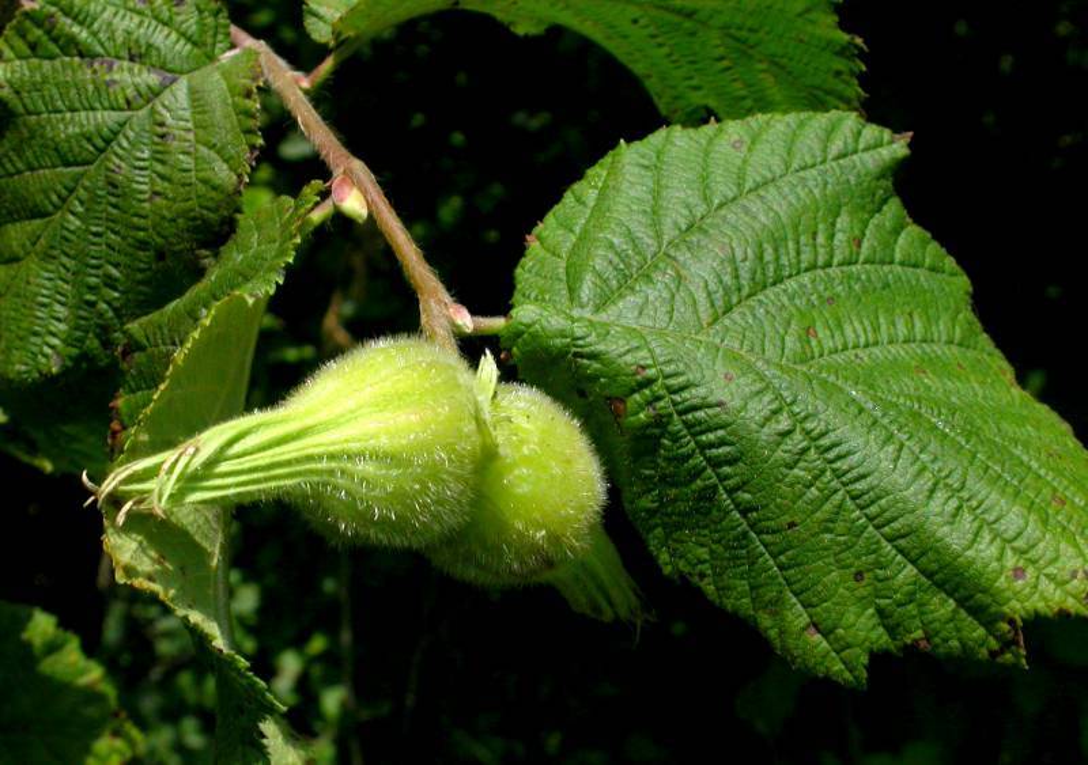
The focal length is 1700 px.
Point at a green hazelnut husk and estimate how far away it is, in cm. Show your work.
Location: (339, 451)
Opposite edges: (99, 492), (483, 427)
Apparent span = √((483 − 99)² + (492 − 427)²) = 389 px
Physical span ≈ 4.1 cm
Depth = focal length × physical span ÷ apparent span = 1700 × 4.1 ÷ 389 = 17.9 cm
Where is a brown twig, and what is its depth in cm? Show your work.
Location: (369, 189)
Opposite edges: (233, 26), (453, 347)
Apparent span = √((453 − 233)² + (347 − 26)²) = 389 px
Physical span ≈ 4.7 cm
Depth = focal length × physical span ÷ apparent span = 1700 × 4.7 ÷ 389 = 20.5 cm
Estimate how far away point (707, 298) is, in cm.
21.1
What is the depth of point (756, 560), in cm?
20.1
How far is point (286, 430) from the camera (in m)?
0.180
